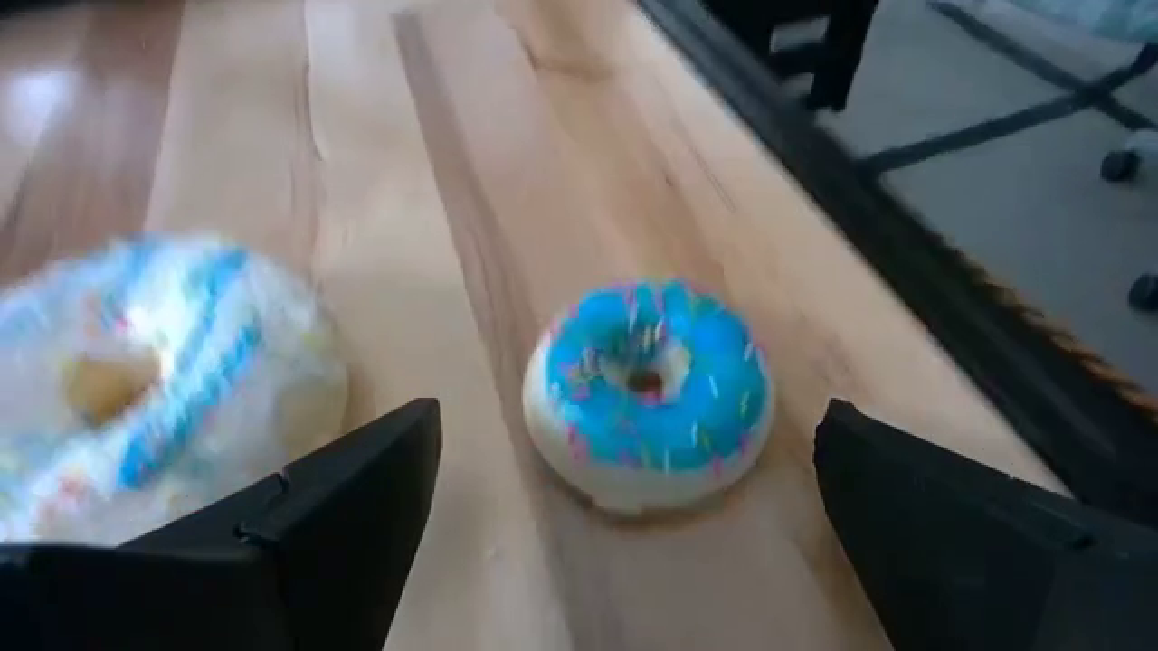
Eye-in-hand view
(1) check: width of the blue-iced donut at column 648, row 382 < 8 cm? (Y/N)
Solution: Y
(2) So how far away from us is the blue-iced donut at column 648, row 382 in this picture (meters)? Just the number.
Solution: 0.114
